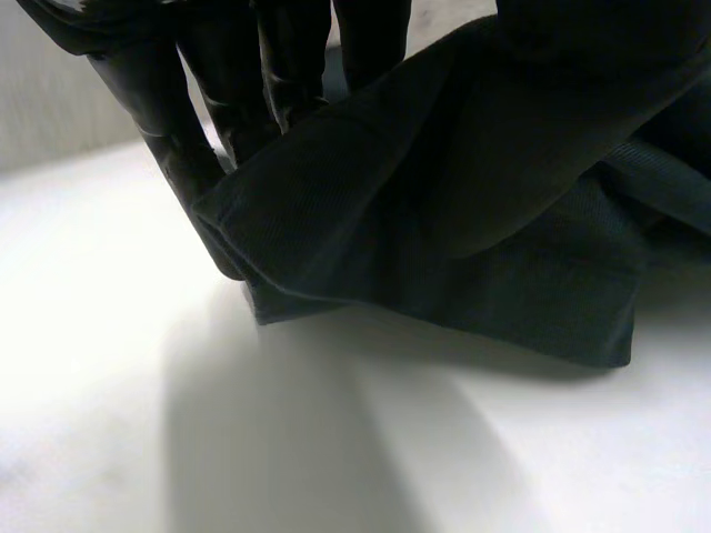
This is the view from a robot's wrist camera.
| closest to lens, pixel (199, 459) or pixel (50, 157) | pixel (199, 459) |
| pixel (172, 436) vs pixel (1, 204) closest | pixel (172, 436) |
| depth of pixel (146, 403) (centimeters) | 17.9 |
